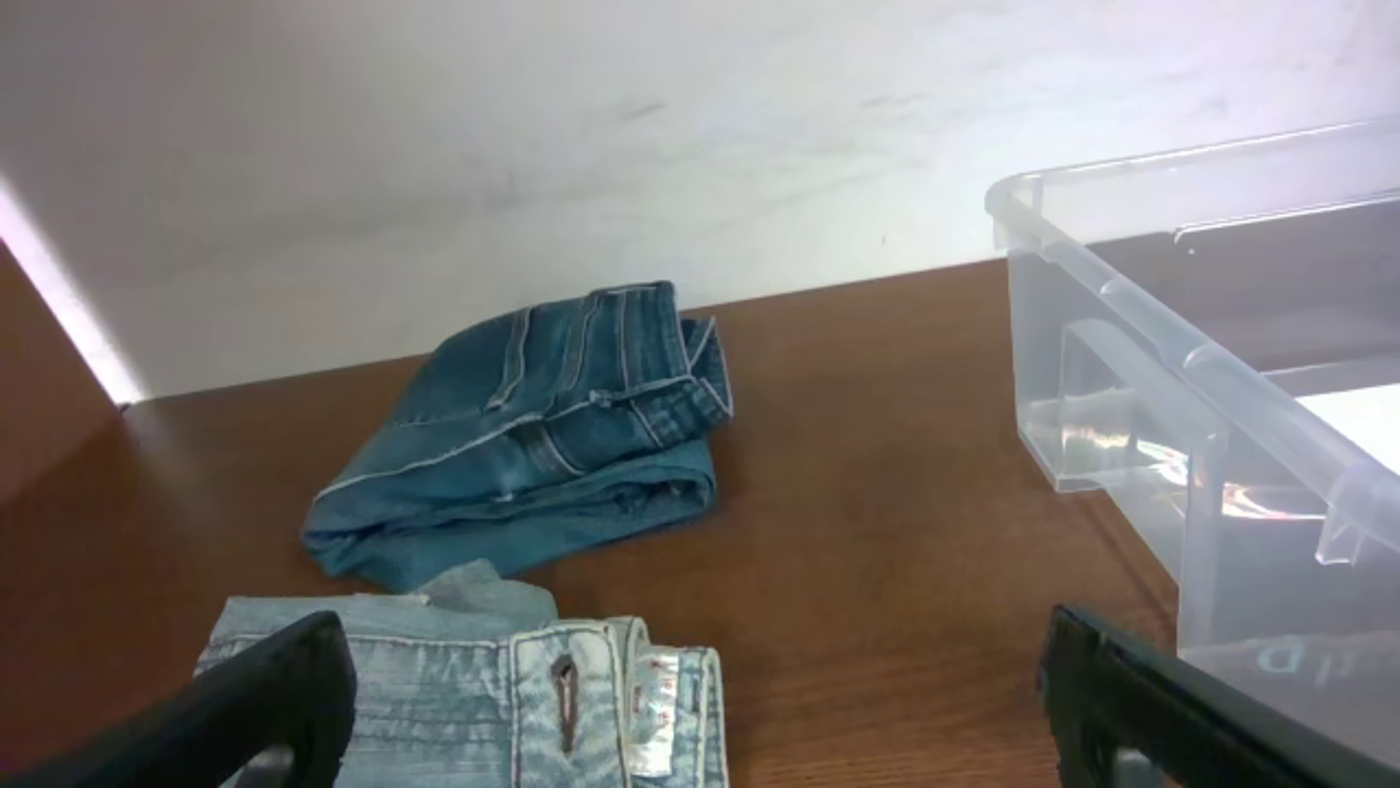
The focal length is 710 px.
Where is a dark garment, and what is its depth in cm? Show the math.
Pixel: (537, 456)
Opposite edges: (314, 503), (726, 377)
Size in the image = sqrt((726 - 314)**2 + (503 - 377)**2) = 431 px
Actual size ~ 23.3 cm
Depth = focal length * actual size / size in the image = 710 * 23.3 / 431 = 38.4 cm
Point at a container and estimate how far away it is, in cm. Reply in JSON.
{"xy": [1204, 259], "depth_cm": 36.4}
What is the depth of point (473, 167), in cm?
57.4
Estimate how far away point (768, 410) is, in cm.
46.7
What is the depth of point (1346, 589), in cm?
18.4
